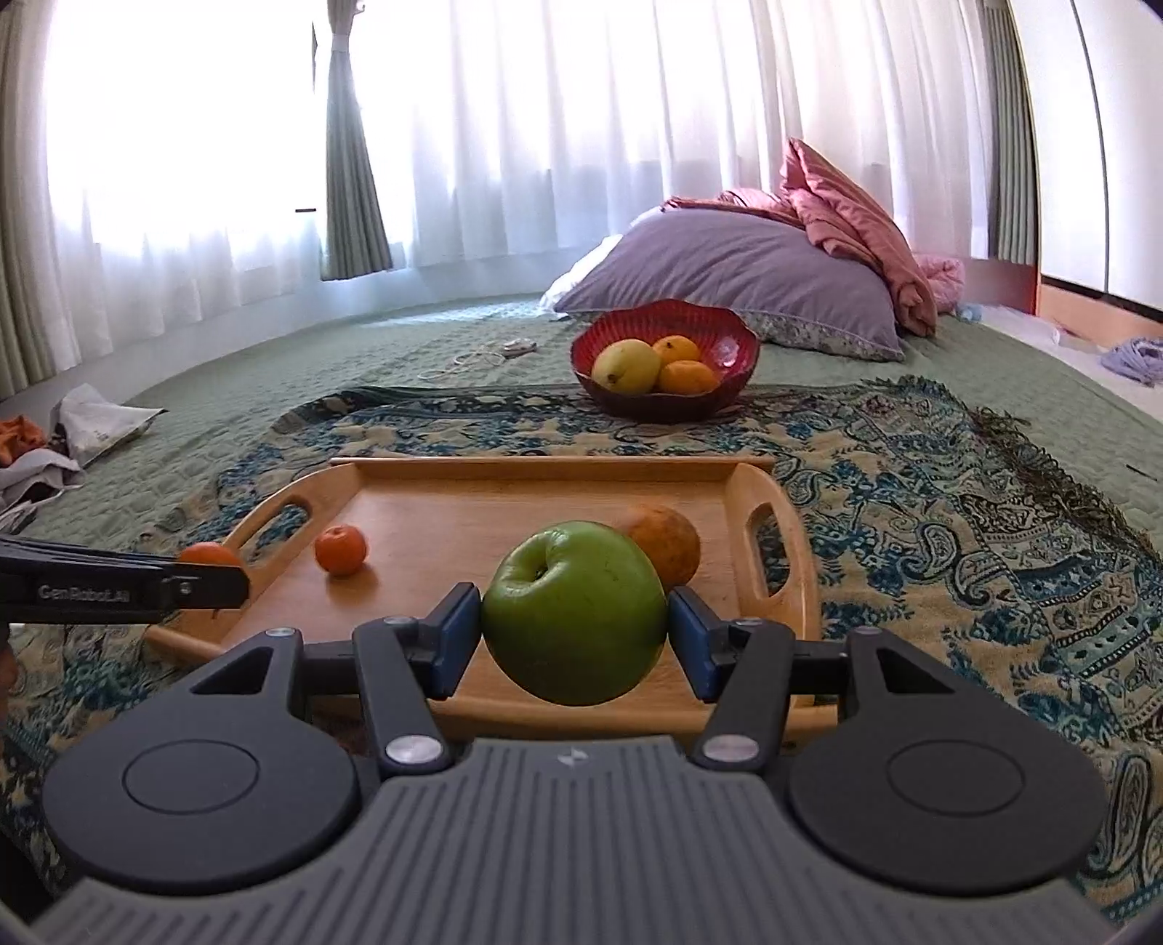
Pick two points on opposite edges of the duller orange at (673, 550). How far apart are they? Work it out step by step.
Physical span ≈ 4.8 cm
Endpoints: (636, 505), (694, 575)
Span in the image = sqrt((694 - 636)^2 + (575 - 505)^2) = 91 px
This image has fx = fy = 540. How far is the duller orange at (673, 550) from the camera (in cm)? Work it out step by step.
Depth = focal length * physical span / span in the image = 540 * 4.8 / 91 = 28.5 cm
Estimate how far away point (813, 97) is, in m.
1.232
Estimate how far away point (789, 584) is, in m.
0.249
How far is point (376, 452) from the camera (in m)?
0.521
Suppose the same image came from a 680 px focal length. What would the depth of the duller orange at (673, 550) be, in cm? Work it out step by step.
Depth = focal length * physical span / span in the image = 680 * 4.8 / 91 = 35.9 cm
